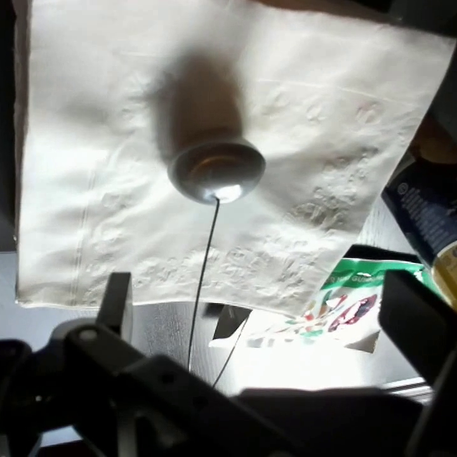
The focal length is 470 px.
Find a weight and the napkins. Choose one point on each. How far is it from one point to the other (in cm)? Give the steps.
Weight: pixel (216, 174), depth ≈ 19.0 cm
Napkins: pixel (143, 247), depth ≈ 23.5 cm
Offset across the image ≈ 4.5 cm
Depth offset = 23.5 − 19.0 = 4.5 cm
Straight-line distance = √(offset across the image² + depth offset²) = √(4.5² + 4.5²) = 6.4 cm
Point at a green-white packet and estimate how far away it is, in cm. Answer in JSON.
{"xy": [351, 298], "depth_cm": 44.8}
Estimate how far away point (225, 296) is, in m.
0.273
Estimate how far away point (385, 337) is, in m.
0.550
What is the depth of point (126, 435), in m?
0.097
